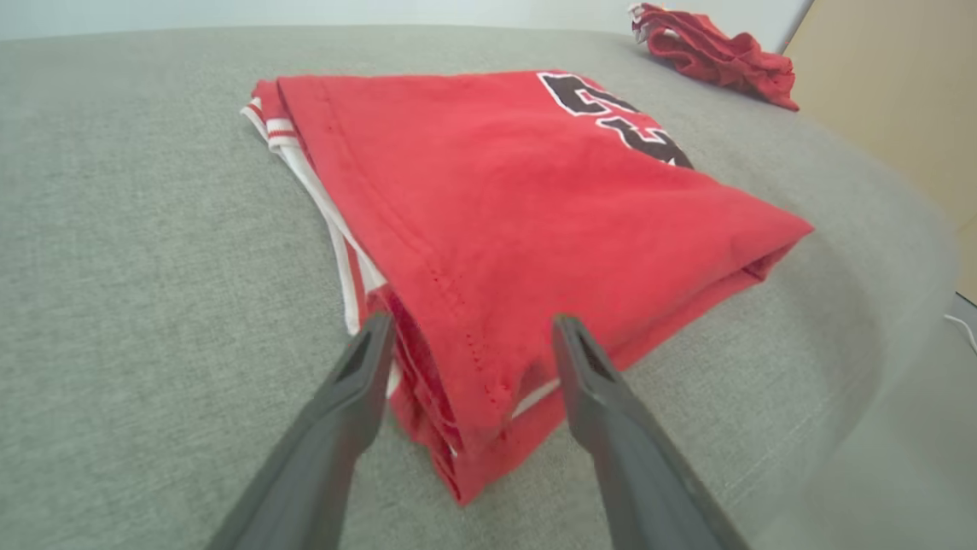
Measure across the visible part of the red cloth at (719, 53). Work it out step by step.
True size ≈ 18.9 cm
Edge pixels: (633, 25), (795, 78)
Apparent size = √((795 - 633)² + (78 - 25)²) = 170 px
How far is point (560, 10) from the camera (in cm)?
71.4
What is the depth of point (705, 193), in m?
0.191
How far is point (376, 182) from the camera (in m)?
0.151
